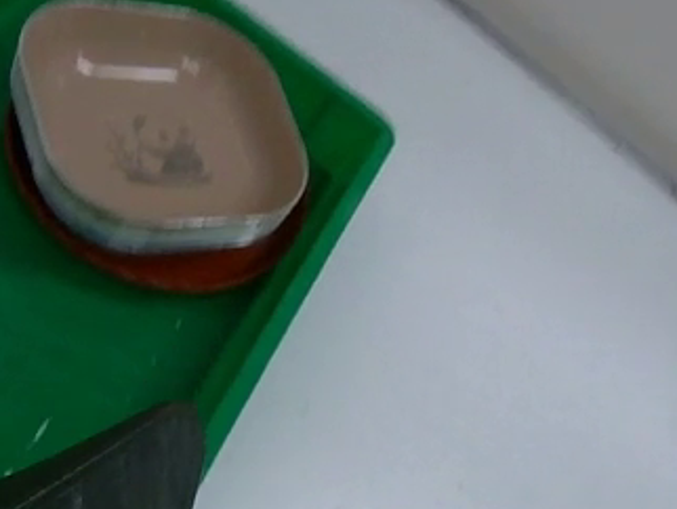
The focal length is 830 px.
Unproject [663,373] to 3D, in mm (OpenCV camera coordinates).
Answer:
(272, 99, 656)

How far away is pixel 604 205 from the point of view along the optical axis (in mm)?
729

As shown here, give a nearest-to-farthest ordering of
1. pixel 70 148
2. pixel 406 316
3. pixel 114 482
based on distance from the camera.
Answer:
1. pixel 114 482
2. pixel 70 148
3. pixel 406 316

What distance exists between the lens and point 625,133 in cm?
81.5

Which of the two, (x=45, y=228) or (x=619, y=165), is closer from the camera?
(x=45, y=228)

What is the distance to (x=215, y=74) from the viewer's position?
52.8 cm

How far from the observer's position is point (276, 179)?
1.653 feet

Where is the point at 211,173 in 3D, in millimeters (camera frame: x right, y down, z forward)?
(-72, -46, 502)

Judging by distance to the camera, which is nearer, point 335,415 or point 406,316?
point 335,415

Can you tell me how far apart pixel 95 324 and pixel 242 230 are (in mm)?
92

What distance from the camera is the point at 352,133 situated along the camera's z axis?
56.2 centimetres

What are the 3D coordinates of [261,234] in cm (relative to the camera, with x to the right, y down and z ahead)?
(-4.2, -1.1, 48.5)

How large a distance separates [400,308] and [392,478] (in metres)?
0.121

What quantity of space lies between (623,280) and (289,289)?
359mm

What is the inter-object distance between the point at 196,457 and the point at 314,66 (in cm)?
43.0

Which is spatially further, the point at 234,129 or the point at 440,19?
the point at 440,19

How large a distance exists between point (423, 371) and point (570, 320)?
156 millimetres

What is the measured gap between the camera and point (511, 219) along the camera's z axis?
0.660 metres

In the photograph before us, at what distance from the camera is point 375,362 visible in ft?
1.742

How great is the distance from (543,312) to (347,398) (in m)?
0.197

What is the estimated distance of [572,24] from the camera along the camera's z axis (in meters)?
0.768

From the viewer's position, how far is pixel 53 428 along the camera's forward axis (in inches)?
16.66

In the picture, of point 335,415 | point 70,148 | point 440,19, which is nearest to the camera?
point 70,148
